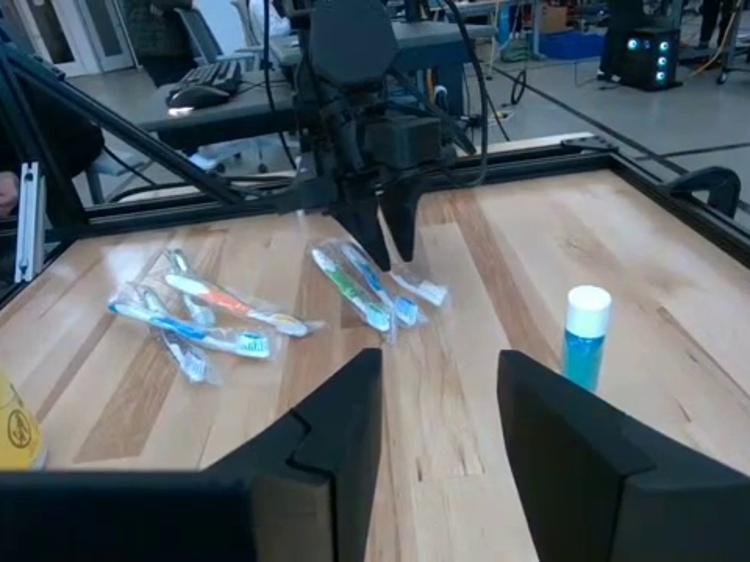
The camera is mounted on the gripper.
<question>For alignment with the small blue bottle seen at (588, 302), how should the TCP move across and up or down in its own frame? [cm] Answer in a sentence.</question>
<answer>It's 9.4 centimetres right and 4.9 centimetres down in the gripper's frame.</answer>
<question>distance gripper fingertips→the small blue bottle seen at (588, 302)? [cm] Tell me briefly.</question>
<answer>Close to 18.7 centimetres.</answer>
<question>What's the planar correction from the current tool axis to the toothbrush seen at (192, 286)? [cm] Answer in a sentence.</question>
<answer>The in-plane displacement from the gripper axis to the toothbrush seen at (192, 286) amounts to 20.3 centimetres left and 11.9 centimetres down.</answer>
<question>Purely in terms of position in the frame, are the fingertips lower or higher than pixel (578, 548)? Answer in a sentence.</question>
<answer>In the frame, the fingertips appear higher than pixel (578, 548).</answer>
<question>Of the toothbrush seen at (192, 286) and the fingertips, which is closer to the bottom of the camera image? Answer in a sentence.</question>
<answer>The fingertips are nearer the bottom of the camera image than the toothbrush seen at (192, 286).</answer>
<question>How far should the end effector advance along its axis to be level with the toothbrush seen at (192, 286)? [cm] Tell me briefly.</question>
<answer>Close to 35.7 centimetres.</answer>
